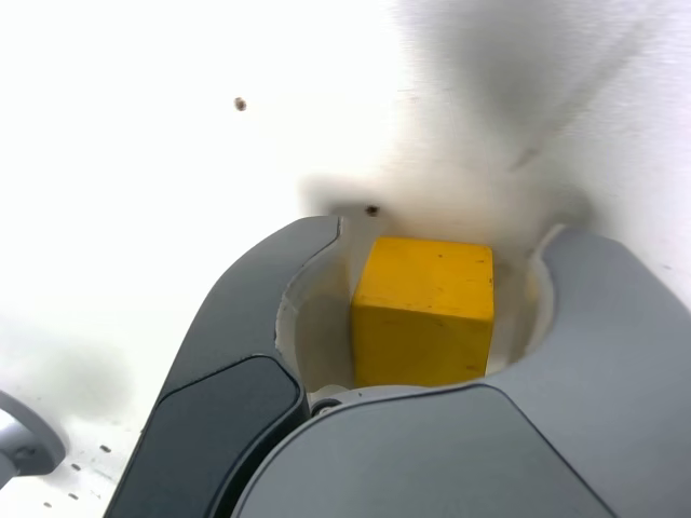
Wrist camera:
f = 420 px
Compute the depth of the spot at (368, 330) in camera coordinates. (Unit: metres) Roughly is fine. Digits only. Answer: 0.12
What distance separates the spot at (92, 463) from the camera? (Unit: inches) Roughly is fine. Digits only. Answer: 14
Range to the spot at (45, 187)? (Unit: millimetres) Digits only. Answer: 189
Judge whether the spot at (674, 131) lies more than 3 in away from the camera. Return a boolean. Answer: true
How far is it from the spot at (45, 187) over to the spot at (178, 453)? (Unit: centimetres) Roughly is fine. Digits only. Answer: 18
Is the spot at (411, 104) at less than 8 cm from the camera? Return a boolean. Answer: false
